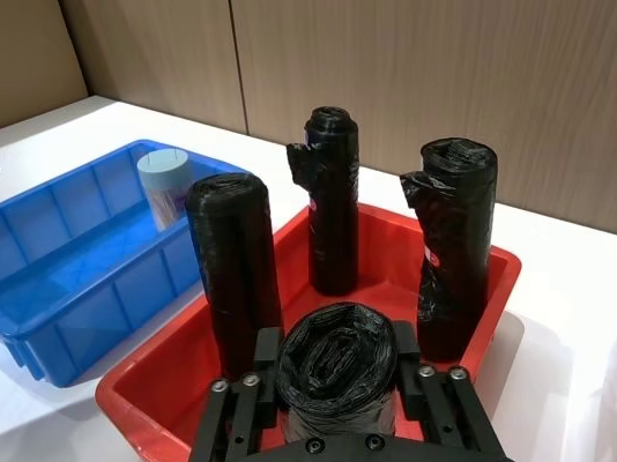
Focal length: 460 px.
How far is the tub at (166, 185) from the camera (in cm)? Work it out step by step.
Actual size ≈ 4.7 cm
Edge pixels: (146, 194), (193, 179)
Size in pixels = √((193 − 146)² + (194 − 179)²) = 49 px
Depth = focal length × actual size / size in pixels = 460 × 4.7 / 49 = 44.1 cm
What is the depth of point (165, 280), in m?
0.379
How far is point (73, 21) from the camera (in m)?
0.773
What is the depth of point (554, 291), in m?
0.401
